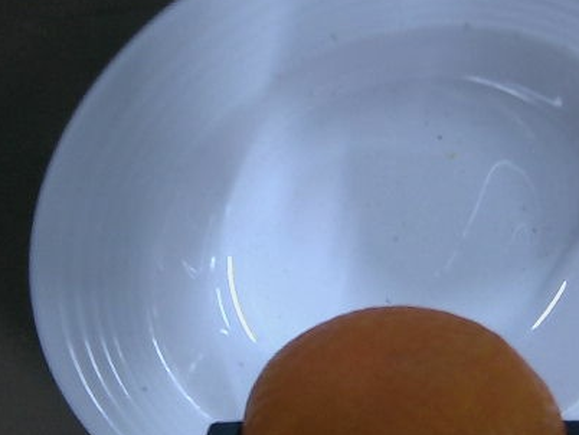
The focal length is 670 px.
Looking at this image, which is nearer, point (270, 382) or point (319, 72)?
point (270, 382)

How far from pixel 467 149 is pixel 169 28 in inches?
3.60

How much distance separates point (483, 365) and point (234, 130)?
0.09 m

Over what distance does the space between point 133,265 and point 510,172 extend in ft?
0.38

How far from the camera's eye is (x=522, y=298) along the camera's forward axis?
22.3 cm

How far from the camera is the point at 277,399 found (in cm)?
14.5

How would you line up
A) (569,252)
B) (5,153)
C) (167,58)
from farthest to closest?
(569,252) > (5,153) > (167,58)

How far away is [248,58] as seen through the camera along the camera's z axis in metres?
0.17

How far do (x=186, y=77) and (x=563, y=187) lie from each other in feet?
0.39

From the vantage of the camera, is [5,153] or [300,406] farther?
[5,153]

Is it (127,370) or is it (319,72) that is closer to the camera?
(319,72)

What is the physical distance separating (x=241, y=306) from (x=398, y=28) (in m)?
0.10

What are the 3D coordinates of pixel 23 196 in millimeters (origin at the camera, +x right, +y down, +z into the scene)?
(-76, -6, 198)

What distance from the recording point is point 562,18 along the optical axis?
0.536 feet

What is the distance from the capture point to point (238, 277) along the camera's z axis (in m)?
0.21

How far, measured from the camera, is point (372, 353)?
144mm

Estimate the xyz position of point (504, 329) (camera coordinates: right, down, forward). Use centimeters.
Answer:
(7.5, 3.9, 22.7)

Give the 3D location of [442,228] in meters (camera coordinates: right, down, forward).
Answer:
(0.049, 0.003, 0.209)

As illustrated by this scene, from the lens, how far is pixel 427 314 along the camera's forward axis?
154mm

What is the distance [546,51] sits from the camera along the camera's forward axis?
0.567ft

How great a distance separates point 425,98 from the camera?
185mm

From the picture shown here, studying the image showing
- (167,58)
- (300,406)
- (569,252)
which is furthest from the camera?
(569,252)

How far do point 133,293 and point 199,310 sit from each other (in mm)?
22
